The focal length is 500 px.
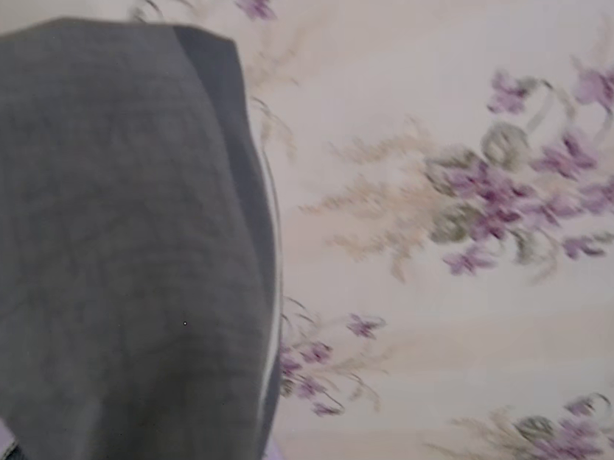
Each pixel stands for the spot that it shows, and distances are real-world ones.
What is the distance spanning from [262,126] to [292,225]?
0.066 metres

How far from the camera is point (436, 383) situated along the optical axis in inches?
15.84

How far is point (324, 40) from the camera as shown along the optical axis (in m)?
0.280

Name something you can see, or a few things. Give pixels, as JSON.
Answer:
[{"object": "pillowcase", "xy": [62, 268]}]

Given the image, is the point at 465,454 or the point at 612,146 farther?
the point at 465,454

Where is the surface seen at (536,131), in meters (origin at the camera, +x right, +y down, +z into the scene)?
(0.108, -0.044, 0.303)

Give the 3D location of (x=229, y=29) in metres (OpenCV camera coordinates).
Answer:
(-0.044, -0.100, 0.276)

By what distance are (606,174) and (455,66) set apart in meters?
0.094

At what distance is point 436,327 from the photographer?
14.78 inches

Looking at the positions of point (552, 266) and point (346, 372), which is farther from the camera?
point (346, 372)

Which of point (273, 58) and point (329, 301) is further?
point (329, 301)

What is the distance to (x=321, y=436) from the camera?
445 mm

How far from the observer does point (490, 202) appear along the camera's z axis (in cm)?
32.5

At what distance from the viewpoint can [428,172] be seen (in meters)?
0.317

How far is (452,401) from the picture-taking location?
410 mm

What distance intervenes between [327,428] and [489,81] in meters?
0.280

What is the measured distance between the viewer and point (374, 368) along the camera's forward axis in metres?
0.400

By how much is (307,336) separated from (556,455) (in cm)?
19.9
